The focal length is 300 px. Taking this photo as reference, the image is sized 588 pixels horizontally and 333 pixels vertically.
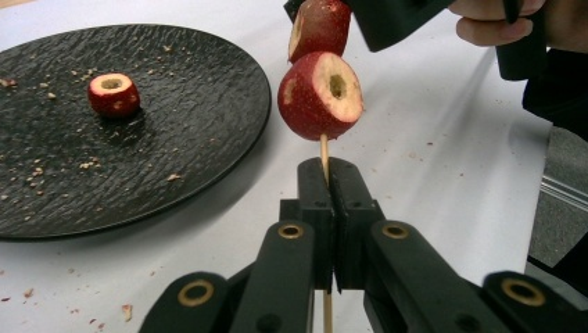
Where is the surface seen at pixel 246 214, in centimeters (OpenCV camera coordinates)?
(-2.8, 2.7, 17.2)

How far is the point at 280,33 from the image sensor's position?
0.321 metres

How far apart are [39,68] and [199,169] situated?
164mm

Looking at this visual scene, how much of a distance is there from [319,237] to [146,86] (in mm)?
206

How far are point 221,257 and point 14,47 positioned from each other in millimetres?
229

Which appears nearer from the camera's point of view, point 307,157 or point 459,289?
point 459,289

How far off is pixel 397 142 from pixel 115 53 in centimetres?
23.6

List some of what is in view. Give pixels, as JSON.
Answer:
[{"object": "thin wooden skewer", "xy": [322, 147]}]

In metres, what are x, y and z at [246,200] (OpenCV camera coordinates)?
(-0.028, 0.020, 0.178)

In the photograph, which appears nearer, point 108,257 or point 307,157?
point 108,257

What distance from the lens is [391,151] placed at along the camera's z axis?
21.4 cm

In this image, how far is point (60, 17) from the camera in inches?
12.06

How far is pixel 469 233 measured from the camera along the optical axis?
0.570 ft

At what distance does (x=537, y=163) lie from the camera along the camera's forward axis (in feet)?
0.712

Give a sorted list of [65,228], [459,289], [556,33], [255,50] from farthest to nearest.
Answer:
[255,50], [556,33], [65,228], [459,289]

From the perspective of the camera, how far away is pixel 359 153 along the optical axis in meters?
0.211

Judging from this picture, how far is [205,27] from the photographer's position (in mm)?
319

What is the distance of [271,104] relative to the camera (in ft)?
0.663
